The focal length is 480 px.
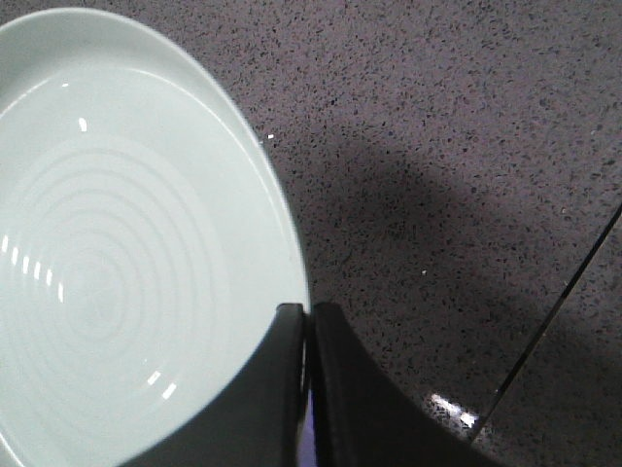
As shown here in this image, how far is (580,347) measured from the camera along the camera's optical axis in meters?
0.22

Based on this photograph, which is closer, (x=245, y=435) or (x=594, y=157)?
(x=245, y=435)

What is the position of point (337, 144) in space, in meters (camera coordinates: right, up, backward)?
(0.017, 0.045, -0.296)

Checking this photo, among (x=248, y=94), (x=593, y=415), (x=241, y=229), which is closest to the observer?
(x=241, y=229)

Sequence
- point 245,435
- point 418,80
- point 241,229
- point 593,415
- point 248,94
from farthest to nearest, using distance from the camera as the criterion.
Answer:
point 248,94
point 418,80
point 593,415
point 241,229
point 245,435

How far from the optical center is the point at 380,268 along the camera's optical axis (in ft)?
0.87

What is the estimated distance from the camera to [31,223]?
0.16 meters

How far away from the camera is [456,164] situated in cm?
26.3

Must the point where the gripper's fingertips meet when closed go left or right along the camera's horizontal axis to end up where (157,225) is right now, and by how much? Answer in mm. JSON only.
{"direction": "left", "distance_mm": 45}

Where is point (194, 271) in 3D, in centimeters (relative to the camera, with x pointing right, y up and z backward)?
(-3.3, -1.6, -13.9)

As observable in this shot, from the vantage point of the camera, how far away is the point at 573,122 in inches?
9.61

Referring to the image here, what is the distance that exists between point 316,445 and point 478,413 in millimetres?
156

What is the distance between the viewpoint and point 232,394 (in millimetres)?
76

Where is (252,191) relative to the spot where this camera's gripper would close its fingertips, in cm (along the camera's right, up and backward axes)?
(-1.6, 3.7, -1.0)

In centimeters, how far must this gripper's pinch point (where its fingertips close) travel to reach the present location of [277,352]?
3.1

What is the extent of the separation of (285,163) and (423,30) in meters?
0.12

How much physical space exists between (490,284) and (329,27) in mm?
194

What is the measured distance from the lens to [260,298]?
0.13 meters

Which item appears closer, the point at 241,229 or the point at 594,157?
the point at 241,229

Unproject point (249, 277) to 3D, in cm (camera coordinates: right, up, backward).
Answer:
(-1.7, -1.6, -13.2)

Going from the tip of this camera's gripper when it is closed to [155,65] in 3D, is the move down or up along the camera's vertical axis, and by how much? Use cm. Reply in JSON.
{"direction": "up", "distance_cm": 7.4}

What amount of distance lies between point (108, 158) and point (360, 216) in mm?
159

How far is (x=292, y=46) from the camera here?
0.33 metres

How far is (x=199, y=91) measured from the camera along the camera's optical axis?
13.6 centimetres

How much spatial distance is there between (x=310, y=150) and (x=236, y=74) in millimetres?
89

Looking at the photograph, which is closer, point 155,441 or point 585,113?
point 155,441

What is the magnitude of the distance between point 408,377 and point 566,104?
16.1 cm
